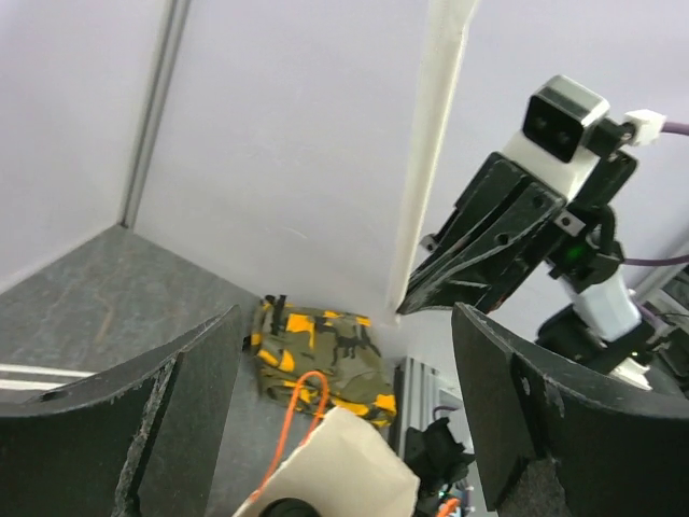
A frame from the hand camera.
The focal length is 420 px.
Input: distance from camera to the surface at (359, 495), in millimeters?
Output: about 477 mm
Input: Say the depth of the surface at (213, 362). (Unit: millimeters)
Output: about 118 mm
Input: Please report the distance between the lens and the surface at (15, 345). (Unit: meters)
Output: about 0.617 m
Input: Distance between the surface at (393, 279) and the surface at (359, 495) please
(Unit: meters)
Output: about 0.350 m
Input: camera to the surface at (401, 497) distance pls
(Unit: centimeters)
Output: about 43.6 cm
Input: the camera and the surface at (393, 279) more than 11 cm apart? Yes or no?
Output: yes
